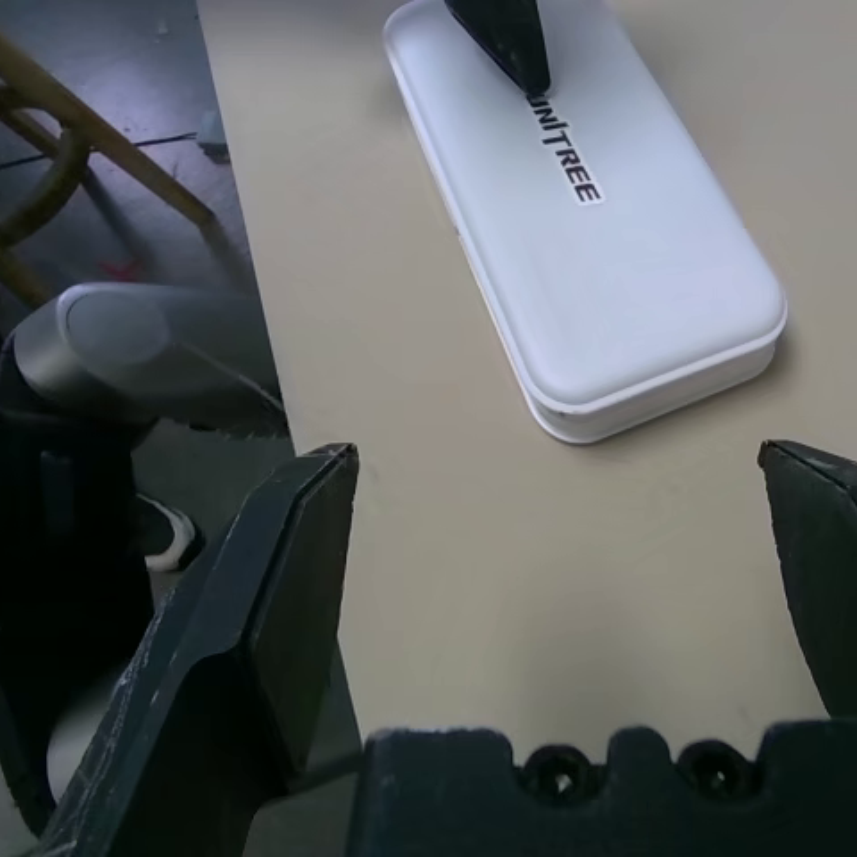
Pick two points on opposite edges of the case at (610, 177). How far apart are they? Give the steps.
Actual size ~ 8.8 cm
Opposite edges: (461, 240), (693, 143)
Apparent size = sqrt((693 - 461)**2 + (240 - 143)**2) = 251 px
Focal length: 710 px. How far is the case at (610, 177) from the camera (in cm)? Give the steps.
Depth = focal length * actual size / apparent size = 710 * 8.8 / 251 = 24.9 cm
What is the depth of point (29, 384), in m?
0.399
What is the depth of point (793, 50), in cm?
27.8
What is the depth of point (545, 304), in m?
0.222
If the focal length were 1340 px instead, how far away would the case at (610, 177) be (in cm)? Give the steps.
Depth = focal length * actual size / apparent size = 1340 * 8.8 / 251 = 47.0 cm
